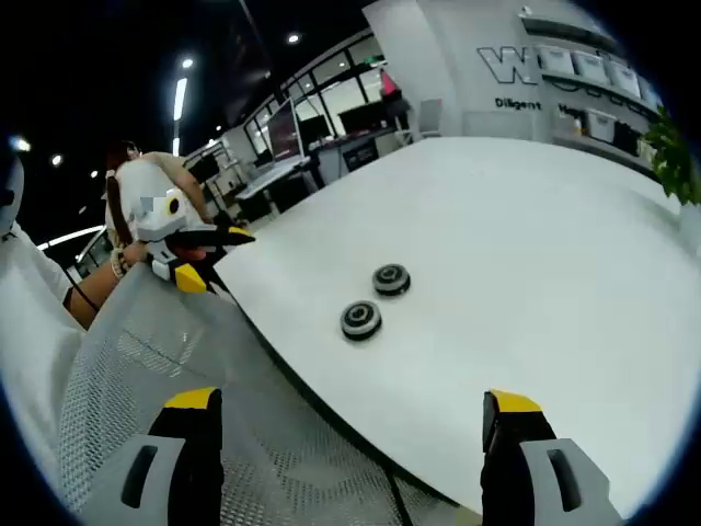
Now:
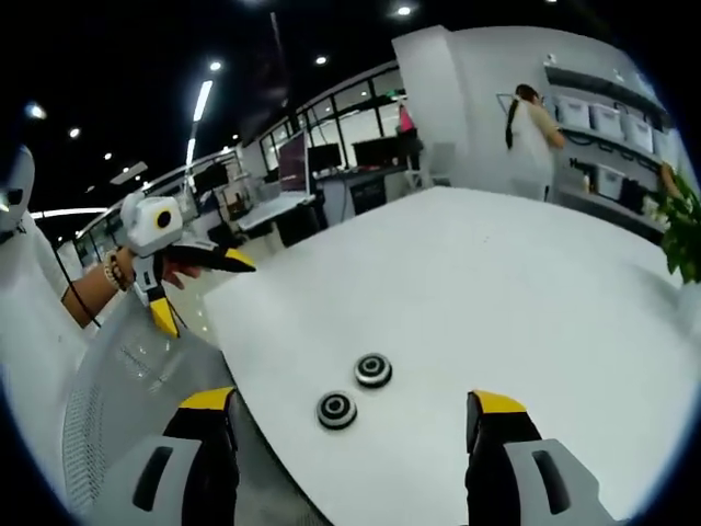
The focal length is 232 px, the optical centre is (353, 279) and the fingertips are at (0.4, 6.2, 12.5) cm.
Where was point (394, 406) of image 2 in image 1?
[415, 315]
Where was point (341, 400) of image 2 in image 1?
[364, 308]
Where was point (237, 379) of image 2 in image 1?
[254, 320]
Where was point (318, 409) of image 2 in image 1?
[341, 321]
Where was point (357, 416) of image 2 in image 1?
[381, 322]
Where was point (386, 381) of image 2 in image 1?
[404, 288]
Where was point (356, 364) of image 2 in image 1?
[374, 275]
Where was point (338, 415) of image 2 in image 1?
[363, 322]
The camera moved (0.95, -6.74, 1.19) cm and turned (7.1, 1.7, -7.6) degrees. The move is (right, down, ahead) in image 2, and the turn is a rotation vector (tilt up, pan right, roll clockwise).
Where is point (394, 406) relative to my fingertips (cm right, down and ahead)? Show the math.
In image 1: (415, 315)
Lens distortion: too large to triangulate
Depth ~ 22.0 cm
Right of the camera ~ 4.4 cm
Down from the camera ~ 13.6 cm
From the fingertips = (right, down, depth) - fingertips = (4.4, 13.6, 22.0) - (0.4, 6.2, 12.5) = (4.0, 7.4, 9.5) cm
Between the fingers? no
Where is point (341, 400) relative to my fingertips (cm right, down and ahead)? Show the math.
In image 1: (364, 308)
Lens distortion: too large to triangulate
Depth ~ 21.6 cm
Right of the camera ~ -1.3 cm
Down from the camera ~ 12.5 cm
From the fingertips = (right, down, depth) - fingertips = (-1.3, 12.5, 21.6) - (0.4, 6.2, 12.5) = (-1.7, 6.3, 9.1) cm
Between the fingers? no
